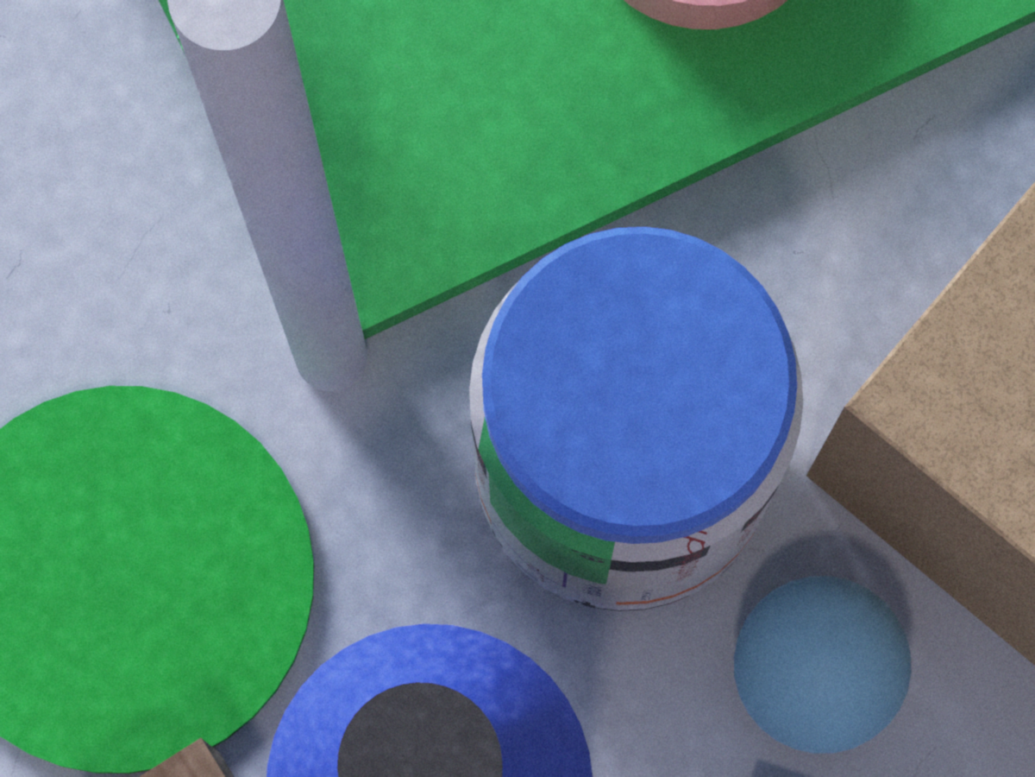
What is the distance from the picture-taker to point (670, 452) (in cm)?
64.5

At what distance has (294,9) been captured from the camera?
0.77 metres

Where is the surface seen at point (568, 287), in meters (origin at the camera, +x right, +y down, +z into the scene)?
(0.011, -0.022, 0.653)

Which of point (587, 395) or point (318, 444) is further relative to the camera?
point (318, 444)

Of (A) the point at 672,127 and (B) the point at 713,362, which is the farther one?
(A) the point at 672,127

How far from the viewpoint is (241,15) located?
48.8cm

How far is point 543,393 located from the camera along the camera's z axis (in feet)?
2.13

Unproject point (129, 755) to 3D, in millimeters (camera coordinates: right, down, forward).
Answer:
(-96, 90, 741)

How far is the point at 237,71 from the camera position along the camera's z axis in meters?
0.50

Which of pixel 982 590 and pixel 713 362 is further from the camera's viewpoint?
pixel 982 590

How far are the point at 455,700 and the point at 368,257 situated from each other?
23.1 cm

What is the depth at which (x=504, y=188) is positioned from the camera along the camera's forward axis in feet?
2.50

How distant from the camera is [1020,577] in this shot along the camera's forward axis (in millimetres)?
682

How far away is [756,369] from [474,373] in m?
0.06

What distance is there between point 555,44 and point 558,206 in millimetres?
43

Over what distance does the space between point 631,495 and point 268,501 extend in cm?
14.0

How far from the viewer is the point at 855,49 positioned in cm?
77.0
